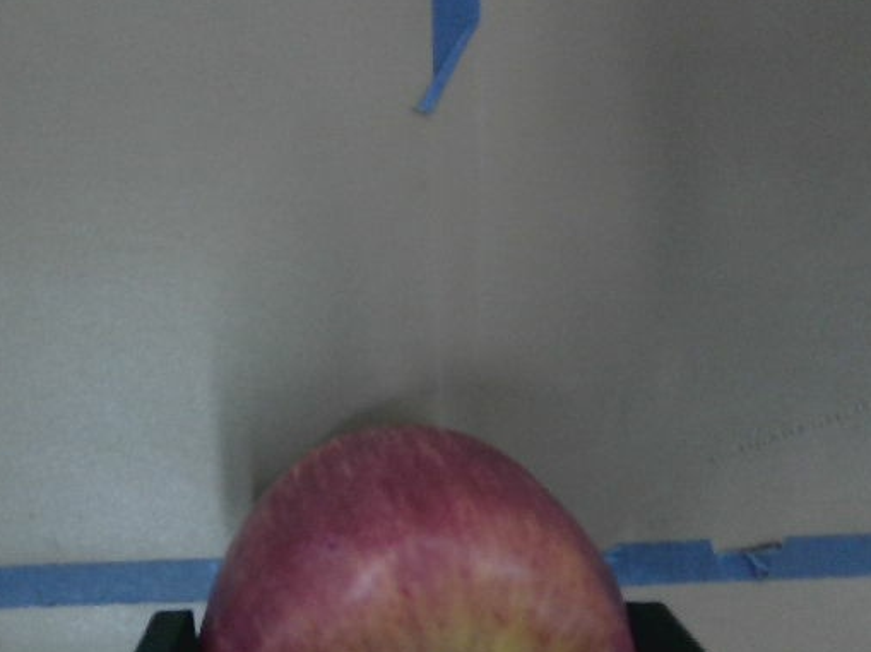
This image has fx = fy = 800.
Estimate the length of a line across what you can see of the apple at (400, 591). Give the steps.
Physical size: about 7.3 cm
Edges: (213, 591), (618, 591)
Size in the image = 618 - 213 = 405 px
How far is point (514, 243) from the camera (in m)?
0.169
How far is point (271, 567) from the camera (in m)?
0.138
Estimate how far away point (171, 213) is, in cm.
16.9
